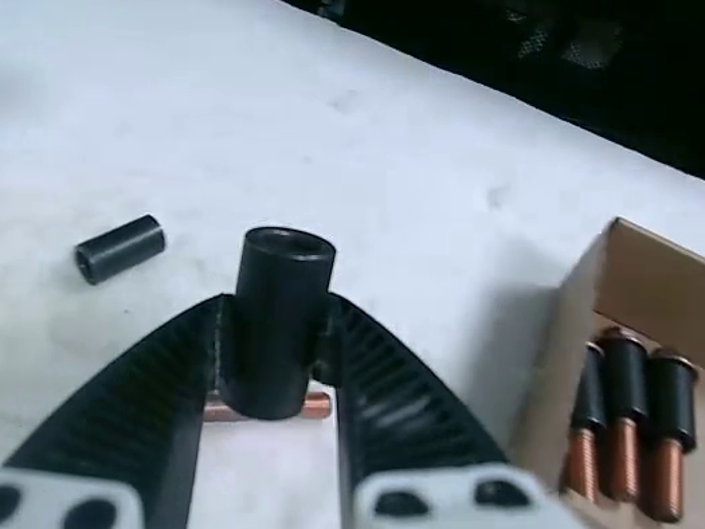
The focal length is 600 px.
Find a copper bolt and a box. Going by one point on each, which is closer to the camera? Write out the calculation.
Copper bolt: at (623, 434), depth: about 22.5 cm
Box: at (638, 282), depth: about 27.2 cm
Comparison: 22.5 < 27.2
Closer to the camera: copper bolt
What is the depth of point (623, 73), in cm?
53.9
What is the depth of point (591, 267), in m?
0.248
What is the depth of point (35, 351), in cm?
21.0
